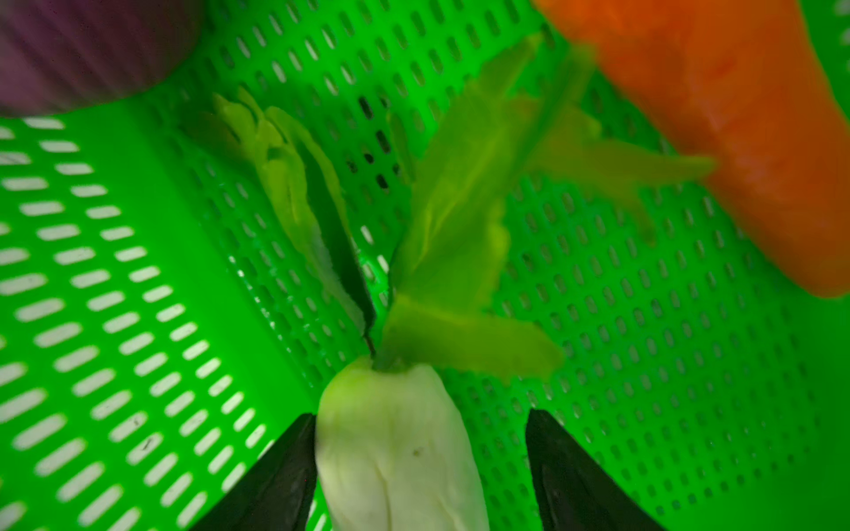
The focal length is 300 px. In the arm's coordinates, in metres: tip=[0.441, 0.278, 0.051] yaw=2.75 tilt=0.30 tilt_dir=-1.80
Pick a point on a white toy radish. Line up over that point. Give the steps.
White toy radish: pixel (396, 451)
Spot straight below the gripper: (416, 427)
Error right in the image ≈ -0.005 m
Error up in the image ≈ 0.003 m
Image right, in the arm's axes = (cos(yaw), sin(yaw)) = (cos(2.75), sin(2.75)) = (-0.924, 0.382)
Image up, in the arm's axes = (-sin(yaw), cos(yaw)) = (-0.382, -0.924)
Move = error right × image right + error up × image up = -0.005 × (-0.924, 0.382) + 0.003 × (-0.382, -0.924) = (0.003, -0.005) m
Target = tip + move = (0.441, 0.278) + (0.003, -0.005) = (0.444, 0.273) m
Distance to move = √(0.003² + (-0.005)²) = 0.006 m
Lined up before the move (within 0.02 m)? 0.006 < 0.02, so yes
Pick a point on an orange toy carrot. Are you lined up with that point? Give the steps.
Orange toy carrot: pixel (736, 115)
Spot straight below the gripper: (416, 427)
Error right in the image ≈ 0.087 m
Error up in the image ≈ 0.087 m
Image right, in the arm's axes = (cos(yaw), sin(yaw)) = (cos(2.75), sin(2.75)) = (-0.924, 0.382)
Image up, in the arm's axes = (-sin(yaw), cos(yaw)) = (-0.382, -0.924)
Move = error right × image right + error up × image up = 0.087 × (-0.924, 0.382) + 0.087 × (-0.382, -0.924) = (-0.114, -0.047) m
Target = tip + move = (0.441, 0.278) + (-0.114, -0.047) = (0.327, 0.231) m
Distance to move = √((-0.114)² + (-0.047)²) = 0.123 m
Lined up (within 0.02 m)? 0.123 ≥ 0.02, so no
